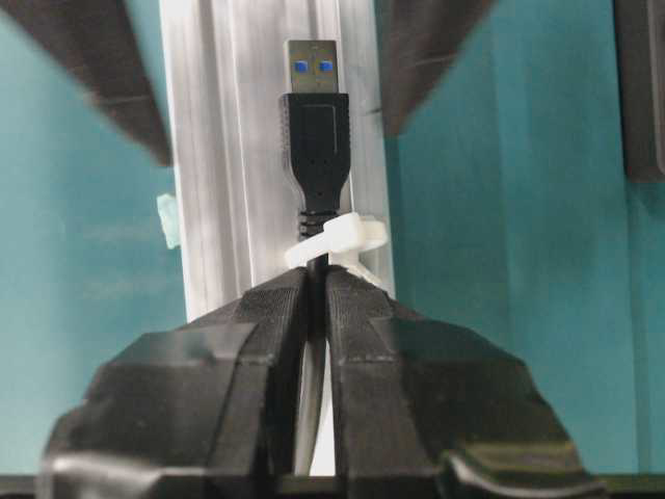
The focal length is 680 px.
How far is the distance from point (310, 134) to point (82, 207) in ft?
0.301

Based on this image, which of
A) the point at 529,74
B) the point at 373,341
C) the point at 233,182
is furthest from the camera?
the point at 529,74

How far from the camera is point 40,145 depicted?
0.689 ft

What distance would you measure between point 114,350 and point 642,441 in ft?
0.592

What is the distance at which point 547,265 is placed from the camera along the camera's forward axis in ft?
0.743

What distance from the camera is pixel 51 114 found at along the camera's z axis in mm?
210

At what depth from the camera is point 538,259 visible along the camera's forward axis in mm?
226

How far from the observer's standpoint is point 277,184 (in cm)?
19.1

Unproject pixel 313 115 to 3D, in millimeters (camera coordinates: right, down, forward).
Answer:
(-4, -34, 158)

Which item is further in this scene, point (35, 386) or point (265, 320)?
point (35, 386)

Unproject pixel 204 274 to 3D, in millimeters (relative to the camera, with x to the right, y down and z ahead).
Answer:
(-35, 4, 189)

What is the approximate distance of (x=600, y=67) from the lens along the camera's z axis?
0.738ft

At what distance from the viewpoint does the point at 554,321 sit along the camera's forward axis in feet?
0.747

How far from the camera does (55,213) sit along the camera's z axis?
211 millimetres

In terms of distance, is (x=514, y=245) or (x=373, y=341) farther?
(x=514, y=245)

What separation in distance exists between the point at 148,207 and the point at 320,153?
0.258 ft

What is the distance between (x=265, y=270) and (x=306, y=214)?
36 mm

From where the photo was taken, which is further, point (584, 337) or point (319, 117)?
point (584, 337)

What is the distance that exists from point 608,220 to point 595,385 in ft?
0.184

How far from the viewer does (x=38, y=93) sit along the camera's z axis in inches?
8.23

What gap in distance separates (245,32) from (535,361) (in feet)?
0.460

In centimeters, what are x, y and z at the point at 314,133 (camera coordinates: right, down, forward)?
(-0.3, -3.0, 15.8)

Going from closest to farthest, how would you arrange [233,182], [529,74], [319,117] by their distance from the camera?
[319,117] < [233,182] < [529,74]
